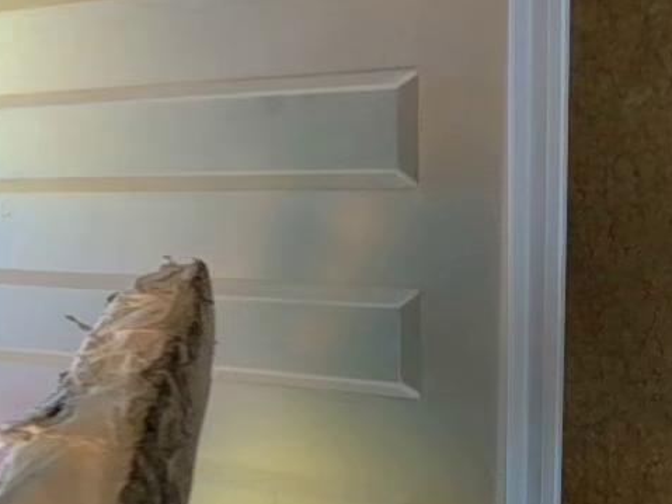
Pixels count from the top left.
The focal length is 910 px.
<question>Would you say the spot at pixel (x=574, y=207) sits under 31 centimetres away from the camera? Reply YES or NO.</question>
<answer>YES</answer>
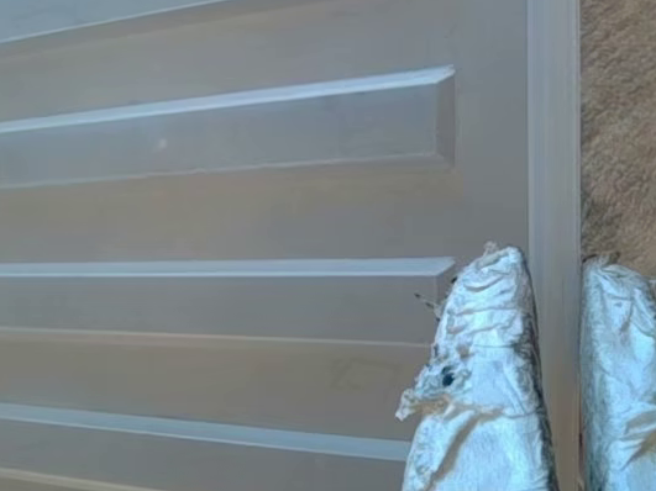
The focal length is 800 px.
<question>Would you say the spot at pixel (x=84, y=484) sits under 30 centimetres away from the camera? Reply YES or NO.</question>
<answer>YES</answer>
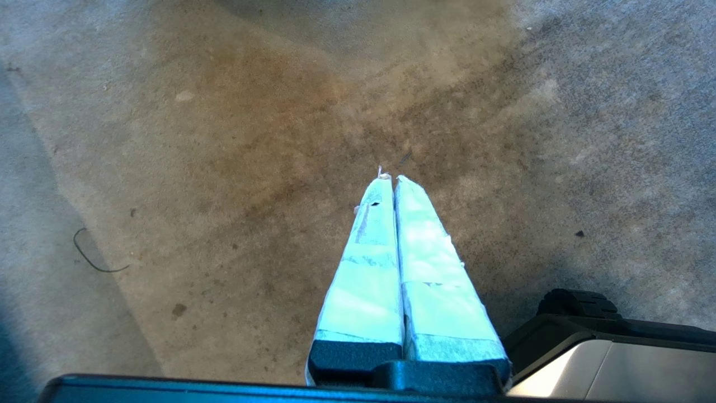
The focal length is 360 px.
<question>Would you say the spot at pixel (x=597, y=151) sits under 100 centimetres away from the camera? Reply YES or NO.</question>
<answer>YES</answer>
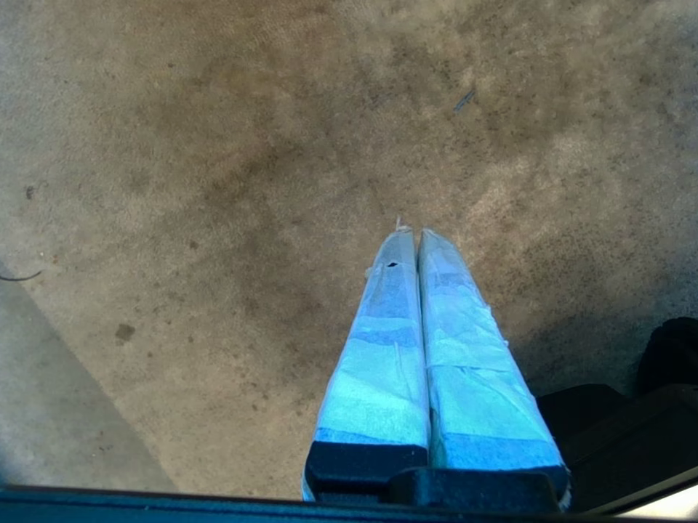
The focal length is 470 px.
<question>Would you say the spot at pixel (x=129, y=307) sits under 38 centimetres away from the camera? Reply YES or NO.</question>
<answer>NO</answer>
